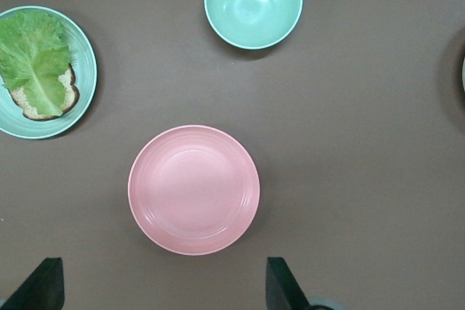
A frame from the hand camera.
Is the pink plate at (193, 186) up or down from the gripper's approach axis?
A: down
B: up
A
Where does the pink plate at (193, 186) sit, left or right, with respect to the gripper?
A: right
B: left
A
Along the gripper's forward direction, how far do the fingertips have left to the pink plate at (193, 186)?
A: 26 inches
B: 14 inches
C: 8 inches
B
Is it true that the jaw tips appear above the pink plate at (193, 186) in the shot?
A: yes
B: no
B
